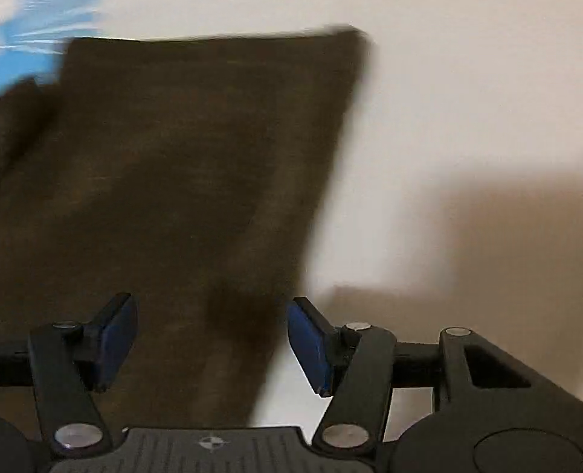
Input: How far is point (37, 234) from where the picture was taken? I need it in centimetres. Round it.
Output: Roughly 25 cm.
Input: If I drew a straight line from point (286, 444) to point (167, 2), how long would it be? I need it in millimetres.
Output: I get 327 mm.
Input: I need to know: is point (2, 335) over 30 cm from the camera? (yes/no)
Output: no
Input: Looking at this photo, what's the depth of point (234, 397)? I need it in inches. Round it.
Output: Estimated at 8 in.
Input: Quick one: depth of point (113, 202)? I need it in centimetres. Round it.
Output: That's 24 cm.
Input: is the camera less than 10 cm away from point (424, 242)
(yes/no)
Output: no
